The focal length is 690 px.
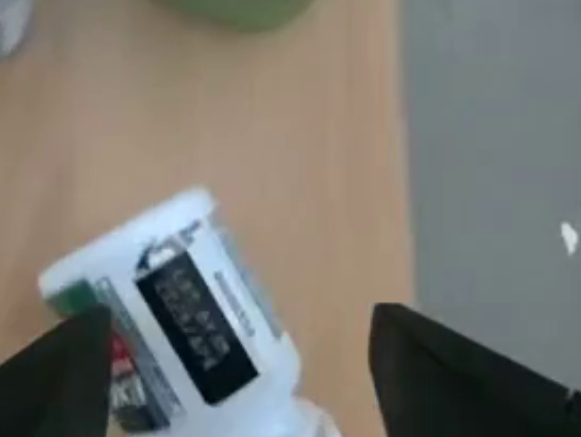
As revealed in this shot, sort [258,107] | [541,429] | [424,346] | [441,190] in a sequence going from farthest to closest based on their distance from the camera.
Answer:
[441,190] → [258,107] → [424,346] → [541,429]

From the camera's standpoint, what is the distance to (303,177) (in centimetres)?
15.7

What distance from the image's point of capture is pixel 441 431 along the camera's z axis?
0.286 ft

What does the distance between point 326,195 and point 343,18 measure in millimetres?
42

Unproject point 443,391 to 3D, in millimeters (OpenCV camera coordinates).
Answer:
(18, 20, 86)

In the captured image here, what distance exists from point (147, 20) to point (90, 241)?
0.164 ft

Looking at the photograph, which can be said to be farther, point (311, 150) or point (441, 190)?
point (441, 190)

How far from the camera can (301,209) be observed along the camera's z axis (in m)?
0.156

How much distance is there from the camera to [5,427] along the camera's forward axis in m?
0.062

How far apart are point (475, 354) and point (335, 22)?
0.097m

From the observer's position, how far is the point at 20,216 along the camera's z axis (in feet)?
0.438

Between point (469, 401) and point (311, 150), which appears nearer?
point (469, 401)

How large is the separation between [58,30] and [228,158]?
0.150 ft

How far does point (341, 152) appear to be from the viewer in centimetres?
16.1

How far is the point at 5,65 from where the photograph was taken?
0.135 meters

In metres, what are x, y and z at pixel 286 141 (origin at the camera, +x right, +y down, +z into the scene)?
(-0.002, -0.017, 0.156)

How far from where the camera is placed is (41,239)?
0.442ft

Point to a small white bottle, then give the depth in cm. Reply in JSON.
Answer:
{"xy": [203, 367], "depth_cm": 11.2}
